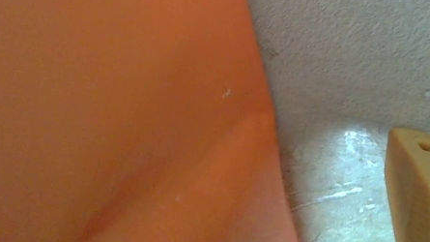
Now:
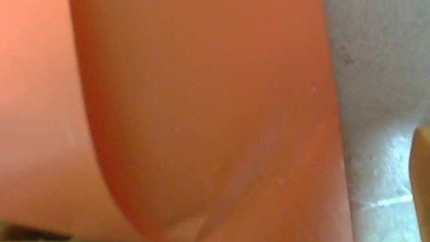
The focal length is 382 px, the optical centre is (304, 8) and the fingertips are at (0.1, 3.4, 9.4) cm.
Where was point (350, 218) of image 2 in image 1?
[286, 217]
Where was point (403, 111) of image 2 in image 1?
[331, 105]
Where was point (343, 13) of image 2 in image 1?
[264, 3]
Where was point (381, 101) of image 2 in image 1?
[308, 95]
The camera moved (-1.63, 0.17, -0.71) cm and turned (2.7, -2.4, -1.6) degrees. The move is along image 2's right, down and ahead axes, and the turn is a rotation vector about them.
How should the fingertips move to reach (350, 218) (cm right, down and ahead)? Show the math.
Match in image 1: (286, 217)
Lens distortion: small
Without the rotation = (286, 217) rotated by (-2.7, 2.4, 1.6) degrees = (296, 240)
Shift in x = 296 − 350 = -54 px
Pixels from centre = 296 − 304 = -8 px
Depth = (focal length × move right − pixels from centre × move ahead) ÷ shift = (382 × (-1.63) − (-8) × (-0.71)) ÷ (-54) = (-622.66 − 5.68) ÷ (-54) = -628.34 ÷ (-54) = 11.6 cm
Right of the camera = (x − centre x) × depth ÷ focal length = (350 − 304) × 11.6 ÷ 382 = 1.4 cm
Down from the camera = (y − centre y) × depth ÷ focal length = (218 − 8) × 11.6 ÷ 382 = 6.4 cm
Offset = (right, down, depth) − fingertips = (1.4, 6.4, 11.6) − (0.1, 3.4, 9.4) = (1.3, 3.0, 2.2) cm
Between the fingers? no
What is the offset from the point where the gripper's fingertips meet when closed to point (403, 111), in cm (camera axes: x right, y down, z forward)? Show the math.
Match in image 1: (331, 105)
Lens distortion: small
Without the rotation = (331, 105) rotated by (-2.7, 2.4, 1.6) degrees = (345, 126)
Shift in x = 345 − 403 = -58 px
Pixels from centre = 345 − 304 = 41 px
Depth = (focal length × move right − pixels from centre × move ahead) ÷ shift = (382 × (-1.63) − 41 × (-0.71)) ÷ (-58) = (-622.66 − (-29.11)) ÷ (-58) = -593.55 ÷ (-58) = 10.2 cm
Right of the camera = (x − centre x) × depth ÷ focal length = (403 − 304) × 10.2 ÷ 382 = 2.6 cm
Down from the camera = (y − centre y) × depth ÷ focal length = (111 − 8) × 10.2 ÷ 382 = 2.8 cm
Offset = (right, down, depth) − fingertips = (2.6, 2.8, 10.2) − (0.1, 3.4, 9.4) = (2.5, -0.6, 0.8) cm
Between the fingers? maybe
